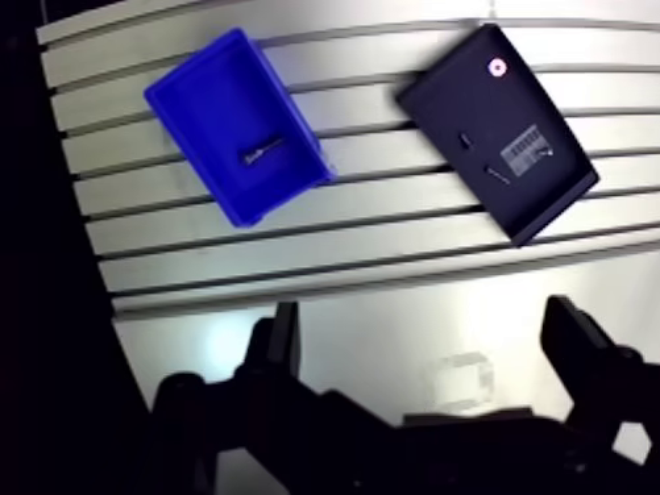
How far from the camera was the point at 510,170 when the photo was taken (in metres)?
0.51

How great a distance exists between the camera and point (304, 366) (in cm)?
60.7

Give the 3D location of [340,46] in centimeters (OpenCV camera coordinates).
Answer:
(1.0, -19.5, 46.3)

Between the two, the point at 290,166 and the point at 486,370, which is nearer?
the point at 290,166

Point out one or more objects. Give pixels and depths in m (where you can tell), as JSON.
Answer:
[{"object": "printed label", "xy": [526, 149], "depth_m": 0.503}, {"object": "pale ring", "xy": [495, 67]}]

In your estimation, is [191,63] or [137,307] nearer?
[191,63]

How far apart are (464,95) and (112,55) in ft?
1.18

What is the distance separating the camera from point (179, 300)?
1.887 feet

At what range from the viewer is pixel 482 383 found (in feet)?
2.07

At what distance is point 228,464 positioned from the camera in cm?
68.9

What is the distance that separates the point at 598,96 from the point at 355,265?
0.34 metres

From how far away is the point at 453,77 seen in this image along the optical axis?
47.4 centimetres

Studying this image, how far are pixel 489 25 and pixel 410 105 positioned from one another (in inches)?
4.50

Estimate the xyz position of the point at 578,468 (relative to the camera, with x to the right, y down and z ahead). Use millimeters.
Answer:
(44, 39, 76)

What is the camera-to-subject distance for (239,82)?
47.2 cm

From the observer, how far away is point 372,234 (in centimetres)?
54.8

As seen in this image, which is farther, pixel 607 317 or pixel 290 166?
pixel 607 317

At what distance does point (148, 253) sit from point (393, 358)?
0.32m
